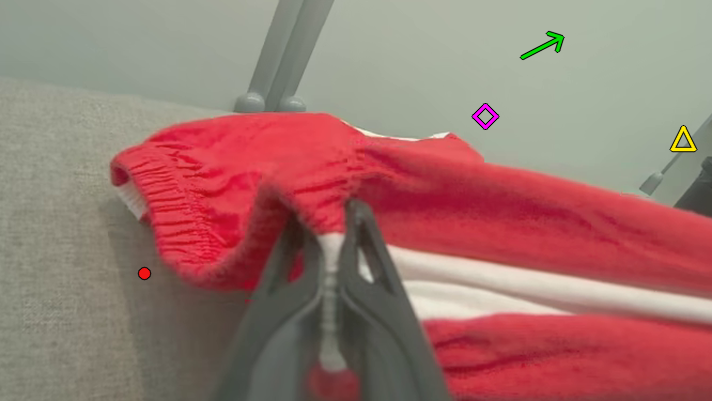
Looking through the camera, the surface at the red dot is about 204 millimetres away.
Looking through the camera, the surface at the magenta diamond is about 902 millimetres away.
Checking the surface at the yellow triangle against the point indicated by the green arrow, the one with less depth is the point indicated by the green arrow.
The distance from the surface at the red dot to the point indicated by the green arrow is 820 millimetres.
